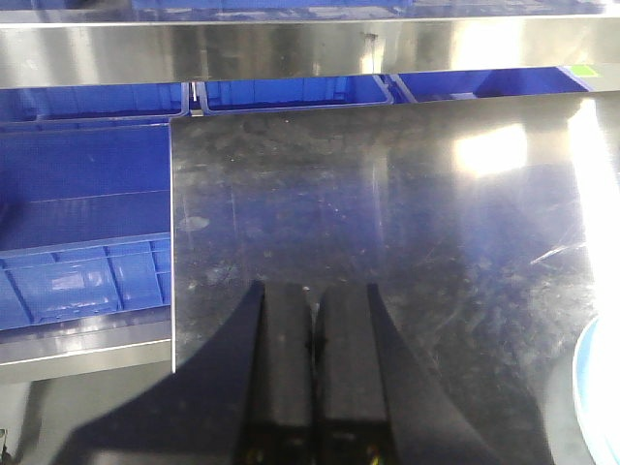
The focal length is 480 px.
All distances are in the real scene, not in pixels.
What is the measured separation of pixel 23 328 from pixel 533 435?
0.757 meters

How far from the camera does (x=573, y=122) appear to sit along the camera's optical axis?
0.558 meters

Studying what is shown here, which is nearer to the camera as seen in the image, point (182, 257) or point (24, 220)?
point (182, 257)

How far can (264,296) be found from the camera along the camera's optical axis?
0.370ft

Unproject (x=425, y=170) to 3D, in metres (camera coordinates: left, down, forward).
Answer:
(-0.124, -0.040, 0.468)

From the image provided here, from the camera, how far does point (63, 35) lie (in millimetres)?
398

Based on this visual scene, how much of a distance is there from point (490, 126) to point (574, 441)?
346 mm

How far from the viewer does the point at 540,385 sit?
0.308 meters

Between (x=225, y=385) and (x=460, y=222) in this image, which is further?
(x=460, y=222)

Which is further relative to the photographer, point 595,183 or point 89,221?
point 89,221

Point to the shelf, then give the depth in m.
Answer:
(292, 49), 0.441 m

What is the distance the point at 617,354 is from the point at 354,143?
28.3cm

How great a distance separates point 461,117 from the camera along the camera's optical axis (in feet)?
1.781

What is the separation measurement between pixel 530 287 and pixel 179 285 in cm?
26.4

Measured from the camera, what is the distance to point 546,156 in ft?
1.656

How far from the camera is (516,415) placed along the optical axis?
0.959 ft

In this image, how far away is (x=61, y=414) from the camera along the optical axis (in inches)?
44.51

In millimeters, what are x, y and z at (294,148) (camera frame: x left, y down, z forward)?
(4, -63, 475)
